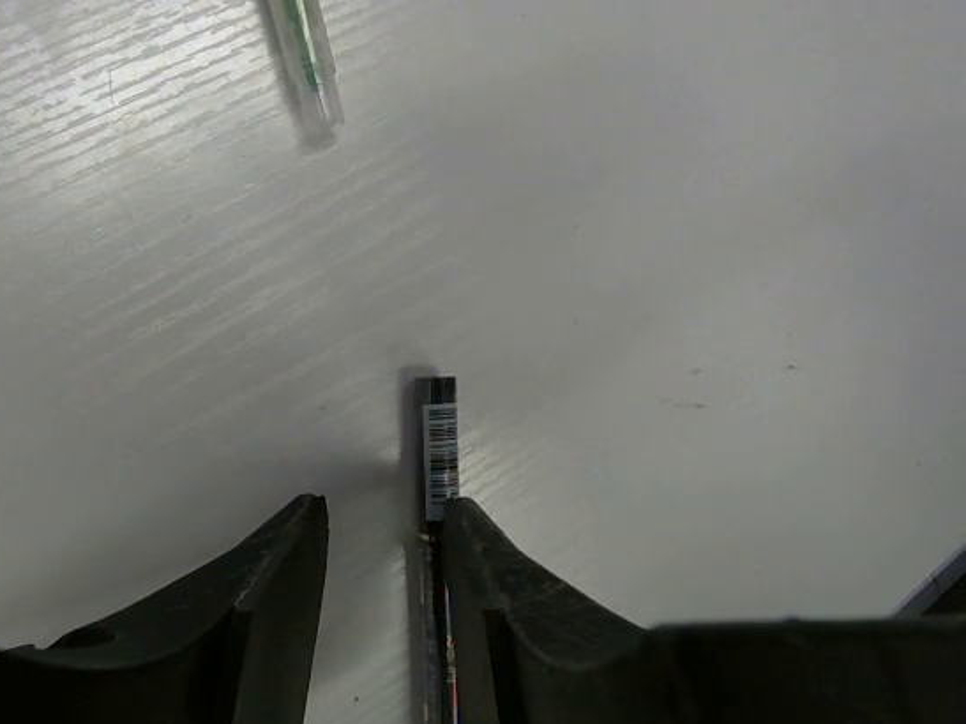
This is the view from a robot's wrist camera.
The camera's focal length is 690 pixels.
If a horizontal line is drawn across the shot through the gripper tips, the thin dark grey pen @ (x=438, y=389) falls above it.
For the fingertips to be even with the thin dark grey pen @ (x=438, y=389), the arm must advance 22 mm.
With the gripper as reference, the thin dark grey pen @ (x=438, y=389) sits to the right.
